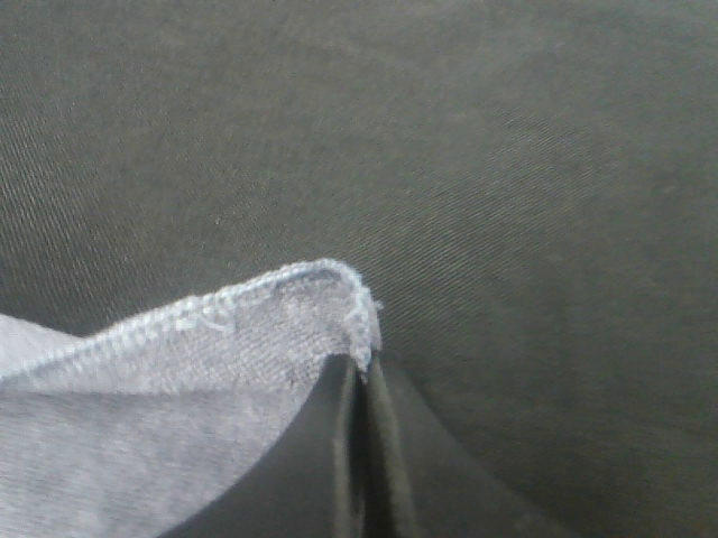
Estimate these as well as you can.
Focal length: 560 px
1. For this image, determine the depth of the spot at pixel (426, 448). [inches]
3.2 in
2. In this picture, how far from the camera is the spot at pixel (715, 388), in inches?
7.1 in
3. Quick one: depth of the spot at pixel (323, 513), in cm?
6.3 cm
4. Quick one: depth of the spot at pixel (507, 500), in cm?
6.8 cm
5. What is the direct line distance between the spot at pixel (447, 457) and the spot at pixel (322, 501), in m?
0.020 m
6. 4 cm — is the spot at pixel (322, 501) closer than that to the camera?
no
